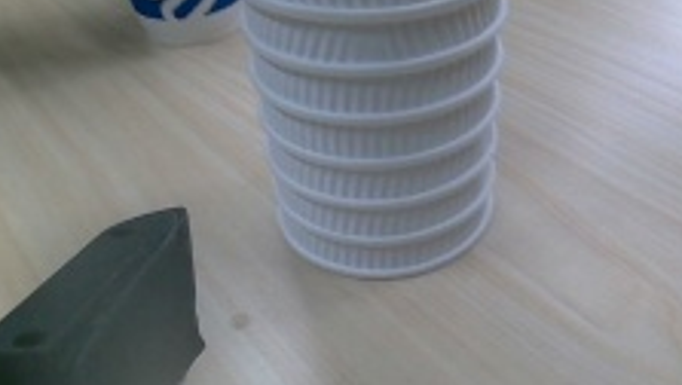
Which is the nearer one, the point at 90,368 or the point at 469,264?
the point at 90,368

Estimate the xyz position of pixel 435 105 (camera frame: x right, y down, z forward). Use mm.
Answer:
(26, -24, 179)

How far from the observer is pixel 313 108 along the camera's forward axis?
183 millimetres

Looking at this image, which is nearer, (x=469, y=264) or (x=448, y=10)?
(x=448, y=10)

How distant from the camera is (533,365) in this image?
0.603 ft

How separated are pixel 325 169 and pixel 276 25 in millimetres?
43

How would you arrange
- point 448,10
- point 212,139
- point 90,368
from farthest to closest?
point 212,139
point 448,10
point 90,368

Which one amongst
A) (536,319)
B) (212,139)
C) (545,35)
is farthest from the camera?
(545,35)

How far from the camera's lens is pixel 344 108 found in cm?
17.9

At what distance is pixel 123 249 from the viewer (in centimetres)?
8.7

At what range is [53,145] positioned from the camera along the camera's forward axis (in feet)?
0.981

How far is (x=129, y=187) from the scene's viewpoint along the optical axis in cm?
26.8

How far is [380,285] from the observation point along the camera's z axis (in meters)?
0.214

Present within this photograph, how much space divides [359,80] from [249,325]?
84mm

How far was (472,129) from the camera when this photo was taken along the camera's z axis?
19.4 cm

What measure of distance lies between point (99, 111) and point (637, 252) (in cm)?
24.2

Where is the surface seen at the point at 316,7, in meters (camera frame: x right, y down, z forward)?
(-0.006, -0.045, 0.163)

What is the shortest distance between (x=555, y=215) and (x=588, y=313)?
0.152 feet

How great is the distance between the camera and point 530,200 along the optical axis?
0.241 m

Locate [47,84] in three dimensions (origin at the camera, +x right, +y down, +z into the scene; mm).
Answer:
(-146, -54, 344)

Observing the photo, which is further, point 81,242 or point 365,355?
point 81,242

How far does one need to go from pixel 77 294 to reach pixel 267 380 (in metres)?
0.121

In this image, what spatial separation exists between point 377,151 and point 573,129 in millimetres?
125
